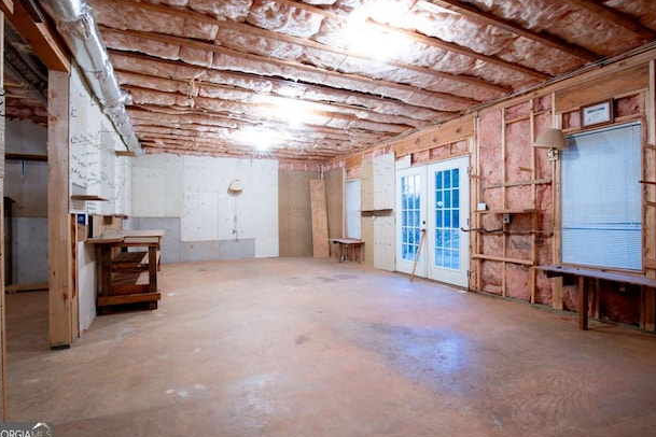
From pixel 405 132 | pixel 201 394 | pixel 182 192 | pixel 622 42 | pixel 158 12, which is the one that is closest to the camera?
pixel 201 394

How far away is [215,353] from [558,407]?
2.45 meters

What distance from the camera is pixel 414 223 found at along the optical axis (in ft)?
20.1

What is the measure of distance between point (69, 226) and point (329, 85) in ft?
10.2

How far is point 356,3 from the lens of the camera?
2509 mm

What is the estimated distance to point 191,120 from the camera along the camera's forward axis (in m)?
5.35

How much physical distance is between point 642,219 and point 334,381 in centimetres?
335

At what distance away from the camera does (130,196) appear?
24.9ft

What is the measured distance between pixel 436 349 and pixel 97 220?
159 inches

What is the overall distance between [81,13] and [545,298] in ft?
17.2

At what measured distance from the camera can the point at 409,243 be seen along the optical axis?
20.6 ft

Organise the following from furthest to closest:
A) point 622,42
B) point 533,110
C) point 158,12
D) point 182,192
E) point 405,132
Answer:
point 182,192, point 405,132, point 533,110, point 622,42, point 158,12

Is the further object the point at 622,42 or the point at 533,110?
the point at 533,110

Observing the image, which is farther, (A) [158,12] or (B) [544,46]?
(B) [544,46]

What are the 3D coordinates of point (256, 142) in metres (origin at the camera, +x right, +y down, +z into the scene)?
(-1.49, -1.60, 6.92)

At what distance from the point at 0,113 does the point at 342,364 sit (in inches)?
102

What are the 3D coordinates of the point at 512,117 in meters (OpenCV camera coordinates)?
(2.46, -1.35, 4.36)

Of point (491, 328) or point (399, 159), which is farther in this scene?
point (399, 159)

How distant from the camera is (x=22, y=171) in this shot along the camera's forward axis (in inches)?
214

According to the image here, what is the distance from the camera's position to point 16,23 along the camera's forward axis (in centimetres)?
224

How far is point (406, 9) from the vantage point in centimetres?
259

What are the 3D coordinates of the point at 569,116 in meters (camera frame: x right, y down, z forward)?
(2.81, -1.19, 3.79)

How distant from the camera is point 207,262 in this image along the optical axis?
8178mm
